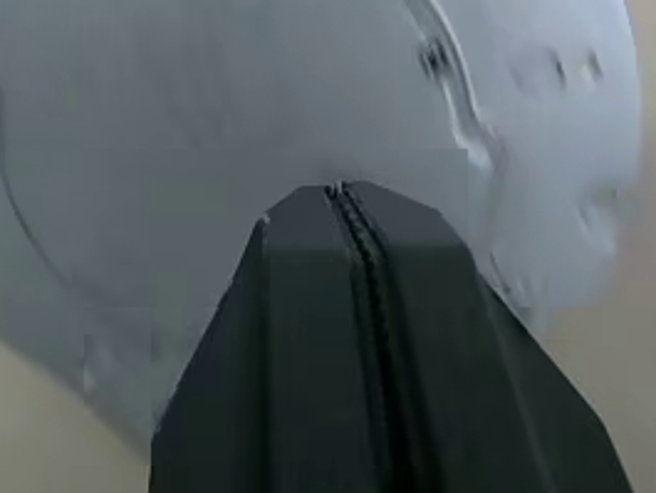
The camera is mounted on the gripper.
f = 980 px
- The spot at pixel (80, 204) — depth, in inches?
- I'd estimate 4.2 inches.
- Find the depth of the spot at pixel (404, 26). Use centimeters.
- Approximately 9.6 centimeters.
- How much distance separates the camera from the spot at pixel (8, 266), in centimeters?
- That's 11.2 centimeters.
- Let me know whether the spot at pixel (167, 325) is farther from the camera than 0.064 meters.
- yep
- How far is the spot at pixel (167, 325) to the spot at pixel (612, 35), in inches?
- That's roughly 2.2 inches.
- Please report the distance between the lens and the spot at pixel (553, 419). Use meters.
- About 0.069 meters from the camera.
